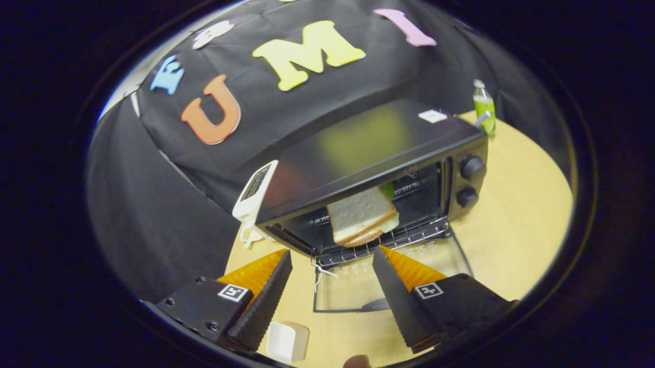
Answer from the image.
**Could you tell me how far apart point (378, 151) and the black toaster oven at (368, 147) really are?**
About 1.9 centimeters.

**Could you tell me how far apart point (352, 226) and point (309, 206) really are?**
About 8.9 centimeters.

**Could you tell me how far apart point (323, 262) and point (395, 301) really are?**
About 22.5 centimeters.

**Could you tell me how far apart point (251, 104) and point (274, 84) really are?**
About 12.4 centimeters.

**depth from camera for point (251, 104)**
About 50.3 centimeters.

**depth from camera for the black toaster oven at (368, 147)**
About 20.4 centimeters.

